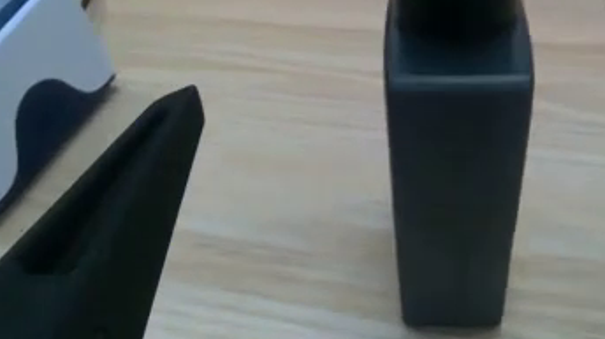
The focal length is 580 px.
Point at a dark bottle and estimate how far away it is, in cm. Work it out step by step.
Pixel: (456, 30)
Opposite edges: (386, 86), (532, 82)
Size in pixels = sqrt((532 - 386)^2 + (86 - 82)^2) = 146 px
Physical size ≈ 3.0 cm
Distance = focal length * physical size / size in pixels = 580 * 3.0 / 146 = 11.9 cm
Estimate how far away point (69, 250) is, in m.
0.08
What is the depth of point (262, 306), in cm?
20.4
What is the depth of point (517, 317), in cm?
19.2
